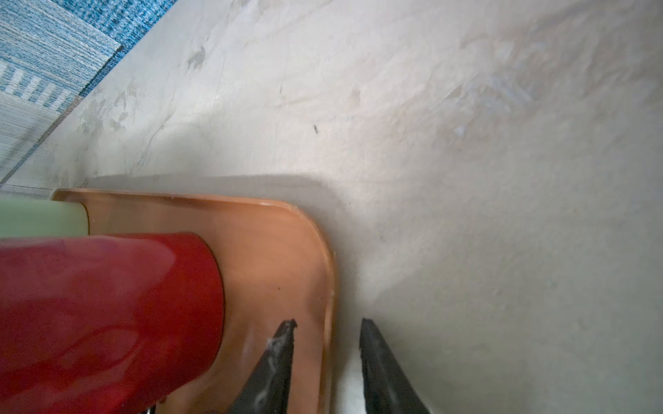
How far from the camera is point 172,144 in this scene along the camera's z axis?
0.185 metres

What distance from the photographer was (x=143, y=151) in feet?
0.676

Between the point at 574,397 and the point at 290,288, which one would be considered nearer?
the point at 574,397

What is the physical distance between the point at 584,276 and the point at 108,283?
17.0cm

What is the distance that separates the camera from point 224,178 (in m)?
0.151

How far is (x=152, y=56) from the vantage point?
0.709ft

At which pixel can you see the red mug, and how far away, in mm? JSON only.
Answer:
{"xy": [108, 304], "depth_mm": 92}

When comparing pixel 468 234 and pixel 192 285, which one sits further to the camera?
pixel 192 285

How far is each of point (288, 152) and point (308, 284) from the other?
0.216ft

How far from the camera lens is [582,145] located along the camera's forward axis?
7.3 cm

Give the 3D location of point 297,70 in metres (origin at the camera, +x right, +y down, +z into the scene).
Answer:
(-0.017, -0.070, 0.131)

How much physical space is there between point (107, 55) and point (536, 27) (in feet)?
1.372

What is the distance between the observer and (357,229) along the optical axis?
0.105 meters

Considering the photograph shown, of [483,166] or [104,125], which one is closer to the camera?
[483,166]

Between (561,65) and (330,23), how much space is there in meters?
0.100

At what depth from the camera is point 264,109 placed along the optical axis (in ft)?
0.459

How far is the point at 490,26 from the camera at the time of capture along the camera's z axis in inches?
3.46

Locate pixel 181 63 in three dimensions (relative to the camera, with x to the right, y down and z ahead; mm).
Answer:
(-119, -108, 191)
